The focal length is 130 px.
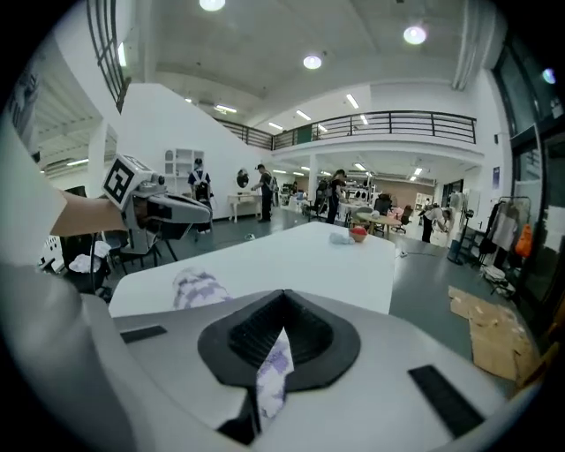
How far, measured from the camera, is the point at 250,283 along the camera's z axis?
0.37 metres

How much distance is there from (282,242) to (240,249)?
0.22m

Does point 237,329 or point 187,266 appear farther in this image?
point 187,266

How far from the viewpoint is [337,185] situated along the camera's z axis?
3.59 metres

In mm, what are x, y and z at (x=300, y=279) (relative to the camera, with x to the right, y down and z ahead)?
(44, 170, 409)

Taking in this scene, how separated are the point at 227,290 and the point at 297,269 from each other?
0.24 m

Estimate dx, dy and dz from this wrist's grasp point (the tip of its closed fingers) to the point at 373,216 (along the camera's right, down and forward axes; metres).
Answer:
(1.380, -0.206, 1.783)

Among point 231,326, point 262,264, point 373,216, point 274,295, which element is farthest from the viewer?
point 373,216

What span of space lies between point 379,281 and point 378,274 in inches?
1.63

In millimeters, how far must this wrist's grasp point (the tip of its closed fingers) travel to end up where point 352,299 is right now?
328

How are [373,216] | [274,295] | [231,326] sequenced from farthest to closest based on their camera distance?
[373,216] > [274,295] > [231,326]

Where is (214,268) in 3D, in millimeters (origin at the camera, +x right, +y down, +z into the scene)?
(-255, 149, 425)

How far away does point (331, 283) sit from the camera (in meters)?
0.39

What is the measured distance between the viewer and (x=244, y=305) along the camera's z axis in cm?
7.9

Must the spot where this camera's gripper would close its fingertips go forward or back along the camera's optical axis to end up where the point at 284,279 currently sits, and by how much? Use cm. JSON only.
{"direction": "forward", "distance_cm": 29.8}

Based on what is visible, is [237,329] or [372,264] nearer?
[237,329]

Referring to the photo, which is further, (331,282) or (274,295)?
(331,282)

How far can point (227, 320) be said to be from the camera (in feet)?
0.20

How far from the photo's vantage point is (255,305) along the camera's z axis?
0.08 m

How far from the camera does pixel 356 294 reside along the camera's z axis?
13.52 inches

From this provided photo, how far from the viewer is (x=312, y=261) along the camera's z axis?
20.42 inches

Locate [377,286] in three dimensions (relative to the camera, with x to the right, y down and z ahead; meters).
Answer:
(0.302, 0.201, 0.374)

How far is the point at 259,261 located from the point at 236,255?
11.4 centimetres

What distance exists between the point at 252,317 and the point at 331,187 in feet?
13.33

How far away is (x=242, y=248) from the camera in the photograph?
59.1 cm

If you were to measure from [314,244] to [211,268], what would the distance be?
496mm

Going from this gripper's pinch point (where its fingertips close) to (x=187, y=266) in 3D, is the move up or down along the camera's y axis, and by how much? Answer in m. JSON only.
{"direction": "down", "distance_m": 0.096}
